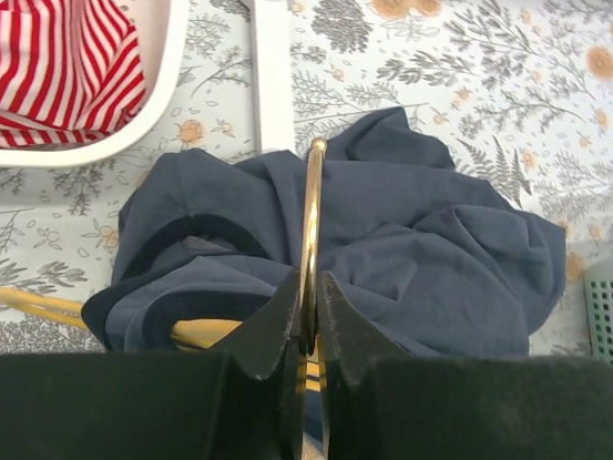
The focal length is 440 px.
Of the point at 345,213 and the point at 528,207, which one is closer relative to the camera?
the point at 345,213

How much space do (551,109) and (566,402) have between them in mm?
510

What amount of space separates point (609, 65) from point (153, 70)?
1.619ft

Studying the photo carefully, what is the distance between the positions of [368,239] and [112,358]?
29.8 centimetres

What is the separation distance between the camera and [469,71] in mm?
437

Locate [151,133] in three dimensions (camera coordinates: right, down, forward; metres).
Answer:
(-0.126, -0.078, 0.354)

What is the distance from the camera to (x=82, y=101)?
0.283m

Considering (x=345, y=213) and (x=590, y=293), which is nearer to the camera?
(x=345, y=213)

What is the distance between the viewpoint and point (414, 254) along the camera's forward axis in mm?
328

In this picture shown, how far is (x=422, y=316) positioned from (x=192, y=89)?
0.263 m

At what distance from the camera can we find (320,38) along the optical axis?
0.401 metres

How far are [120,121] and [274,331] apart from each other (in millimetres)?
266

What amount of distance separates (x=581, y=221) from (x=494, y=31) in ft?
0.722

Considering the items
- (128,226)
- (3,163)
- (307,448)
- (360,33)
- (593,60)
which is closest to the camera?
(3,163)

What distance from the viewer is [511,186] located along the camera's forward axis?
43.2 cm

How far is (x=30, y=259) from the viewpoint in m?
0.322

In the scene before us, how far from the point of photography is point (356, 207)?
1.095ft

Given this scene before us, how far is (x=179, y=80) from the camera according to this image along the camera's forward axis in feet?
1.198

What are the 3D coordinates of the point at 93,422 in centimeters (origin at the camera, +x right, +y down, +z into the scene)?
(-1.5, 1.4, 3.1)

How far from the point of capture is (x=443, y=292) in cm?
32.9

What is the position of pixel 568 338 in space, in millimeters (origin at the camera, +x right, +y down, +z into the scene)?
(262, 109, 426)

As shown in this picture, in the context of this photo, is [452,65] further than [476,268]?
Yes

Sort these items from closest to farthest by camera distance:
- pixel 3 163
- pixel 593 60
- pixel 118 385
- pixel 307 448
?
pixel 118 385
pixel 3 163
pixel 307 448
pixel 593 60
